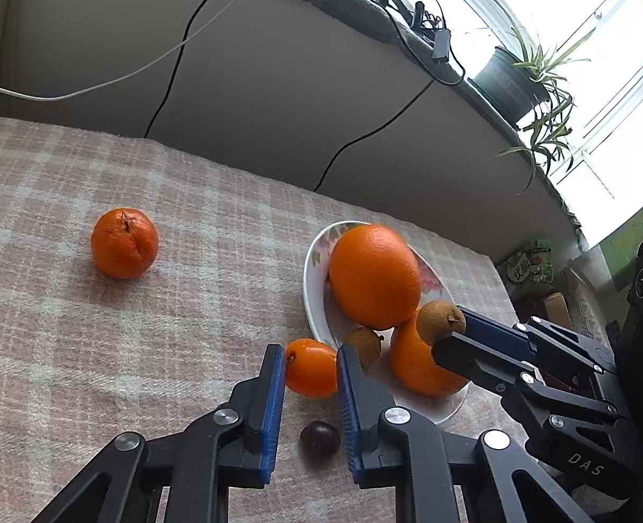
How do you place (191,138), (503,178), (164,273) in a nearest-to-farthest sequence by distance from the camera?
(164,273), (191,138), (503,178)

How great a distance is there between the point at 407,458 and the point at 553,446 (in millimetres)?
84

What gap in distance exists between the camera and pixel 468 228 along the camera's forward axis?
68.6 cm

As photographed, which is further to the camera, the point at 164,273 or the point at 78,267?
the point at 164,273

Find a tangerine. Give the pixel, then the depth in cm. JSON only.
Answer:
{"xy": [124, 243], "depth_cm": 15.2}

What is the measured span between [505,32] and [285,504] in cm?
153.5

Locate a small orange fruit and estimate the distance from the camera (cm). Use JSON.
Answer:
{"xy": [313, 368], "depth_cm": 12.6}

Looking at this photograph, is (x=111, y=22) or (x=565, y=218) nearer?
(x=111, y=22)

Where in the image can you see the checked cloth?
(26,343)

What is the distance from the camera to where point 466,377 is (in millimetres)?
139

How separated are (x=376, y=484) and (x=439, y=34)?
19.48 inches

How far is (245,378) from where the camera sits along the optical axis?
0.593 feet

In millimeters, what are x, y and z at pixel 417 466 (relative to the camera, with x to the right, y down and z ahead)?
(21, 45, 60)

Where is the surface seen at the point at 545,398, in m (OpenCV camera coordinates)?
(0.098, 0.059, 0.108)

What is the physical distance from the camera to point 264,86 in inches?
13.35

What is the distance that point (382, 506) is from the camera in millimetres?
169

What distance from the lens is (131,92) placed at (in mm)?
293

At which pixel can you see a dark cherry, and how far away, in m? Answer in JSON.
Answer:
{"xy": [319, 439], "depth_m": 0.164}

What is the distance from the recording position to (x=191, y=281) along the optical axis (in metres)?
0.197

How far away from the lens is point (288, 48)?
12.12 inches

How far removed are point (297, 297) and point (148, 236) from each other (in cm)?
11.8
